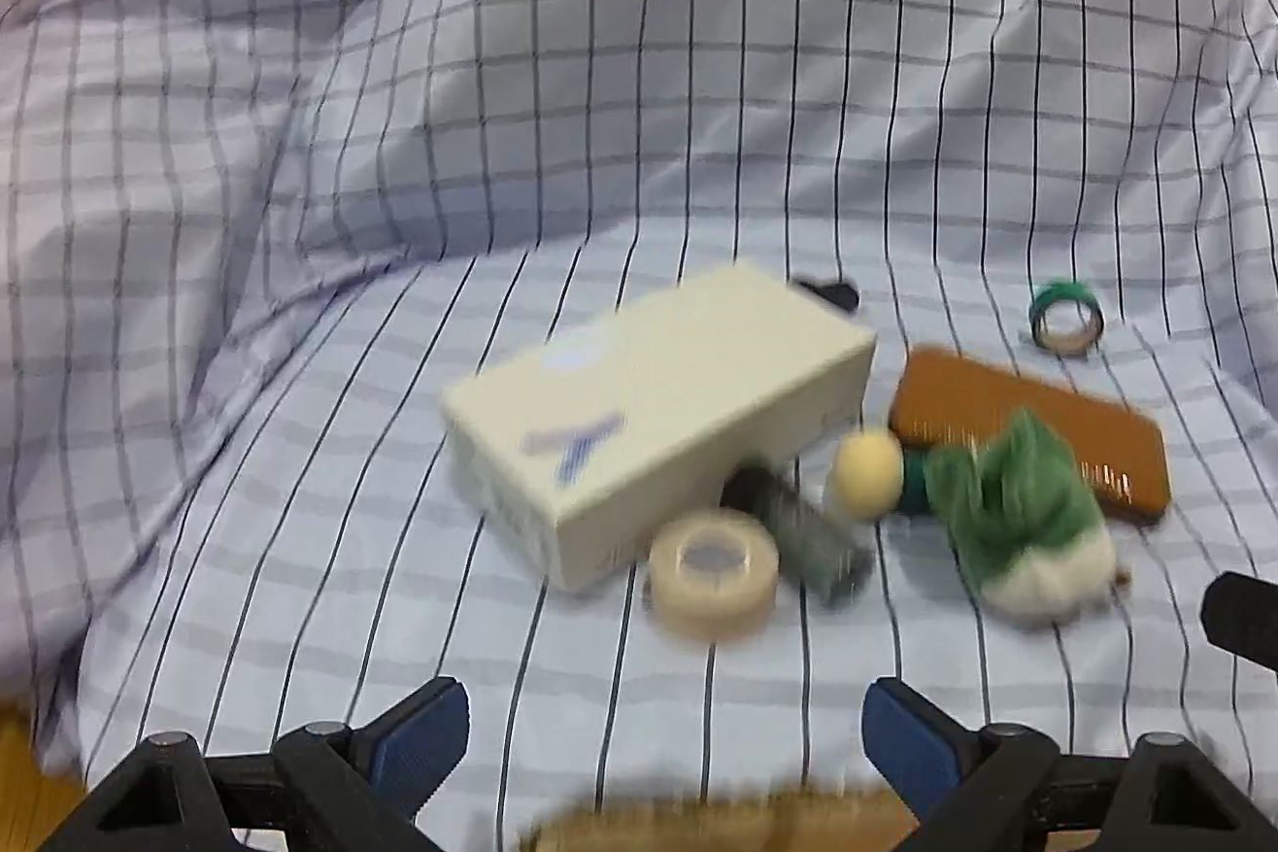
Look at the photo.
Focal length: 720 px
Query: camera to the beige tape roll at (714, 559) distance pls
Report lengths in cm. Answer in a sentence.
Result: The depth of the beige tape roll at (714, 559) is 29.6 centimeters.
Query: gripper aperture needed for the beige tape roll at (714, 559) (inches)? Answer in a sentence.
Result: Width-wise, the beige tape roll at (714, 559) comes in at 2.0 inches.
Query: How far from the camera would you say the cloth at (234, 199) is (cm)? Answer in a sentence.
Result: Relative to the camera, the cloth at (234, 199) sits at a depth of 33.3 centimeters.
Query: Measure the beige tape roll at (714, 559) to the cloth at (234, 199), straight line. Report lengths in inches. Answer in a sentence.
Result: The vector from the beige tape roll at (714, 559) to the cloth at (234, 199) has a length of 13.4 inches.
